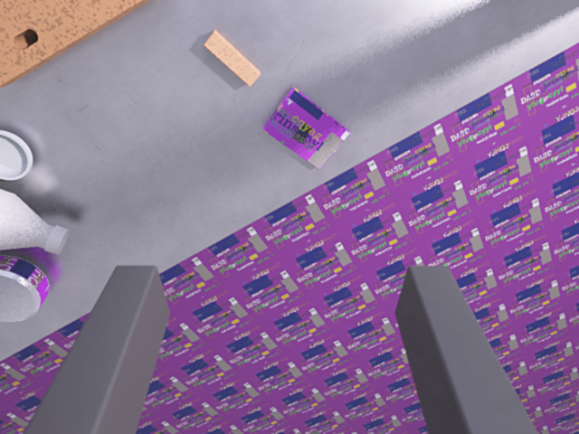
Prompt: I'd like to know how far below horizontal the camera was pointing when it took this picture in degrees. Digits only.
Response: 59

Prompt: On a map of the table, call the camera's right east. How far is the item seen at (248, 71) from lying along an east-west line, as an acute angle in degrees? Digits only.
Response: 43

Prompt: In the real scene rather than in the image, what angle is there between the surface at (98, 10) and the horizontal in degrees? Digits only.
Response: 0

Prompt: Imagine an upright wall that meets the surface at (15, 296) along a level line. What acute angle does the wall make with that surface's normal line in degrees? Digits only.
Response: 0

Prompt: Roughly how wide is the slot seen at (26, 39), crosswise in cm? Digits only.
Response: 1.1

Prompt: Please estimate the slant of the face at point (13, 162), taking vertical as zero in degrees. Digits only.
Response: 90

